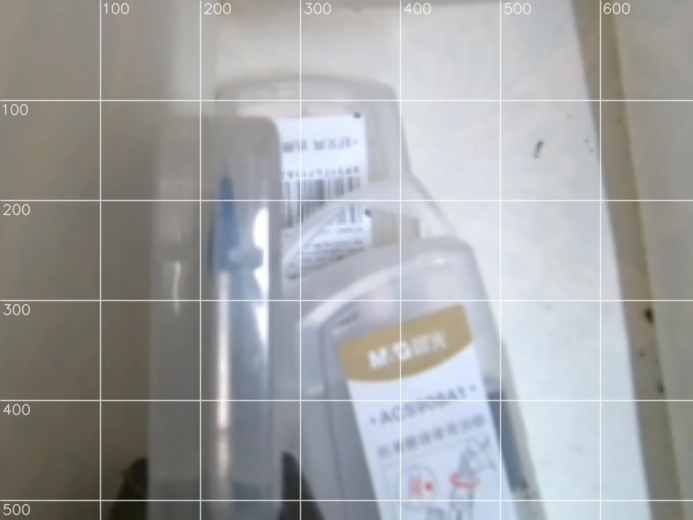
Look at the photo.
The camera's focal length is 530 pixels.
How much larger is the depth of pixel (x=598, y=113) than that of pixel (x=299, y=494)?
9.1 cm
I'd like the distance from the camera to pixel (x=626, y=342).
18.1 cm
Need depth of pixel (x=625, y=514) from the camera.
17.8 cm
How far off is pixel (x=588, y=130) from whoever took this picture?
17.8 cm
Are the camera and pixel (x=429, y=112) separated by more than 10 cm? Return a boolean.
True
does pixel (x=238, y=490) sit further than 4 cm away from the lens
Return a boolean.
True
